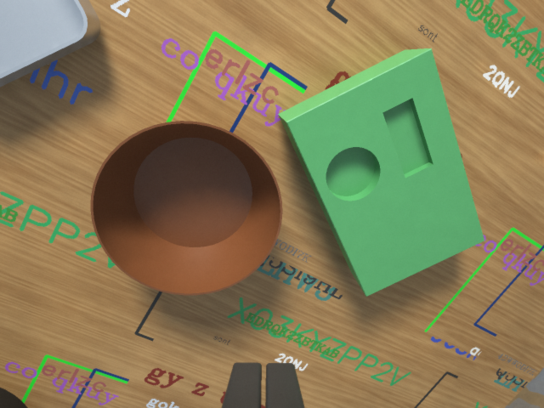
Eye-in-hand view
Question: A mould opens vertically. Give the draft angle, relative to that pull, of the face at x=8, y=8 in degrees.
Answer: Approximately 90°.

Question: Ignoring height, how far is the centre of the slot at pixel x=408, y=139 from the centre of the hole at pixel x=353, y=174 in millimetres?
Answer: Approximately 37 millimeters.

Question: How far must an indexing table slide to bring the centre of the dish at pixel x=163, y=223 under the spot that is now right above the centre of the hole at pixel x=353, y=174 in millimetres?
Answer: Approximately 97 millimeters.

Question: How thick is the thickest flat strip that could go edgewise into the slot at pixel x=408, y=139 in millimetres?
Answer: Approximately 18 millimeters.

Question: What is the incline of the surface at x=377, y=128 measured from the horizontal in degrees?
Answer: Approximately 0°.

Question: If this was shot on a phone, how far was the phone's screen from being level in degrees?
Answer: Approximately 22°.

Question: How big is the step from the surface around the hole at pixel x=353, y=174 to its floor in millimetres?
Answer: Approximately 8 millimeters.

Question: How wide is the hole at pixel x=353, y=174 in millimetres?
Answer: Approximately 33 millimeters.

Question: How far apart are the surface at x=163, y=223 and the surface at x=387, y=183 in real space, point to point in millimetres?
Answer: Approximately 143 millimeters.

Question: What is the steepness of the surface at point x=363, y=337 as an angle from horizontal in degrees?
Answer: Approximately 0°.

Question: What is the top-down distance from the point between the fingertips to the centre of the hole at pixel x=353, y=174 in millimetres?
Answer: Approximately 68 millimeters.

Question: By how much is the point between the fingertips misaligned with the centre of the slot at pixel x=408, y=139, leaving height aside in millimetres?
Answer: Approximately 104 millimeters.

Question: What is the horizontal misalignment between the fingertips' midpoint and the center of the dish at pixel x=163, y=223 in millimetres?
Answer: Approximately 29 millimeters.

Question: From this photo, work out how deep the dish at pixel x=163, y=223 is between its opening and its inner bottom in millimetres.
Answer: Approximately 34 millimeters.

